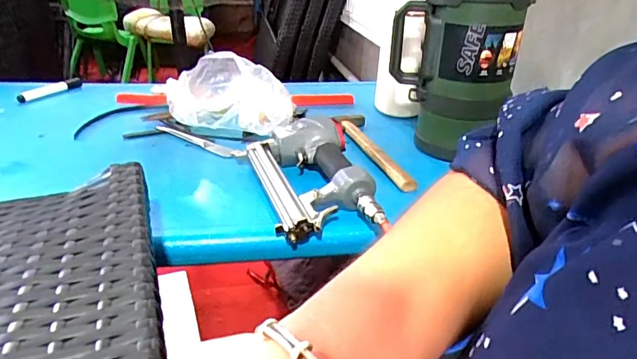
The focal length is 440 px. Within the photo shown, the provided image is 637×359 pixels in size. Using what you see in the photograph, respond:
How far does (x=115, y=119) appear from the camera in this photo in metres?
0.83

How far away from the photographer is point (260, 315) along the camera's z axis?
1132 millimetres

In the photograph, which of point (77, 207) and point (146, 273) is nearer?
point (146, 273)

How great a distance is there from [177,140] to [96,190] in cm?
32.9

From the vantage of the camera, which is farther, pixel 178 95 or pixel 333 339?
pixel 178 95

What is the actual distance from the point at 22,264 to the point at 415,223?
1.025 ft

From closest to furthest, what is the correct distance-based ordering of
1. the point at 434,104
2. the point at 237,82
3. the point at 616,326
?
the point at 616,326
the point at 434,104
the point at 237,82

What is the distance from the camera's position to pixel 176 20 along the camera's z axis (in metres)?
1.25

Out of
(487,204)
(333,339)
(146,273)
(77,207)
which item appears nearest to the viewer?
(333,339)

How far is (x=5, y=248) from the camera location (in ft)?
1.23

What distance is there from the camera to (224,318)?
1.09m

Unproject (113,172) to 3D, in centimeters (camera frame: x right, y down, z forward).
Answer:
(-22.2, -0.8, 48.1)

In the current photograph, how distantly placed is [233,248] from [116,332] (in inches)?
9.38

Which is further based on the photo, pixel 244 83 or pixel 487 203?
pixel 244 83

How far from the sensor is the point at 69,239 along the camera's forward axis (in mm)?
386

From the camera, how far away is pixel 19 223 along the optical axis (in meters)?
0.41

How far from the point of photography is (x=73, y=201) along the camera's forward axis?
0.44 metres

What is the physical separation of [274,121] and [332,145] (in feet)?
0.61

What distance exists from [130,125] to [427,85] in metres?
0.53

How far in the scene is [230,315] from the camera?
3.597 ft

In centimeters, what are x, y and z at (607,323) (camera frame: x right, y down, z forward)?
(9.3, 4.6, 14.2)

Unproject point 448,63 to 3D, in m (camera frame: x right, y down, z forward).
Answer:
(0.203, -0.181, 0.694)

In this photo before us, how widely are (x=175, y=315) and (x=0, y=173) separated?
52.7cm
